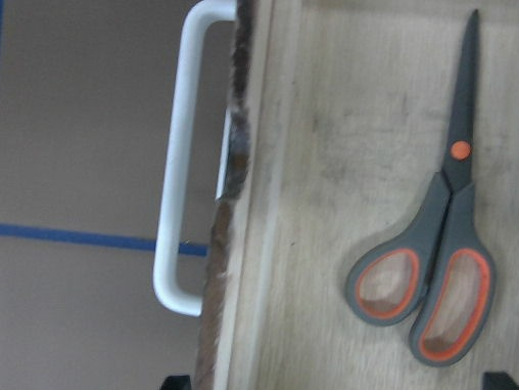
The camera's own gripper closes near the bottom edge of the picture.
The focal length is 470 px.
1. how much do i slide the jaws over and up or down so they're lined up on the scissors @ (435, 264)
Use cm. Return JSON. Use signs: + is right and up.
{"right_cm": 6.5, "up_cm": 1.8}
2. Tell me how far into the scene the scissors @ (435, 264) sits, measured from the camera. Use cm. Return JSON.
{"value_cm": 26.5}
